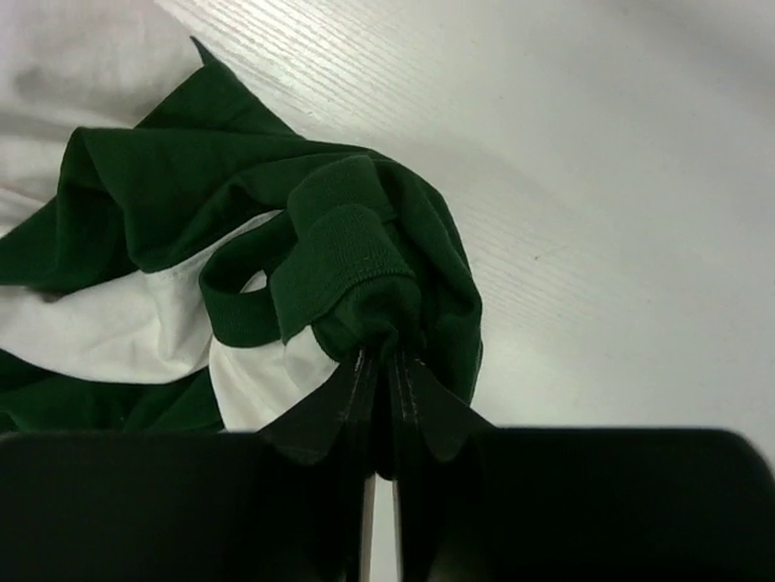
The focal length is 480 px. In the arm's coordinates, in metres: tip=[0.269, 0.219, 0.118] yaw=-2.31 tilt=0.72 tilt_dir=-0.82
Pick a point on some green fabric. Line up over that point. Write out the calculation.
Green fabric: pixel (365, 263)
Spot straight below the gripper: (383, 356)
Error right in the picture ≈ -0.006 m
Error up in the picture ≈ 0.030 m
Picture right, in the arm's axes = (cos(yaw), sin(yaw)) = (cos(-2.31), sin(-2.31)) = (-0.674, -0.739)
Picture up, in the arm's axes = (-sin(yaw), cos(yaw)) = (0.739, -0.674)
Move = error right × picture right + error up × picture up = -0.006 × (-0.674, -0.739) + 0.030 × (0.739, -0.674) = (0.026, -0.016) m
Target = tip + move = (0.269, 0.219) + (0.026, -0.016) = (0.295, 0.203) m
Length of the move = √(0.026² + (-0.016)²) = 0.031 m
Lined up before moving (within 0.02 m)? 0.031 ≥ 0.02, so no
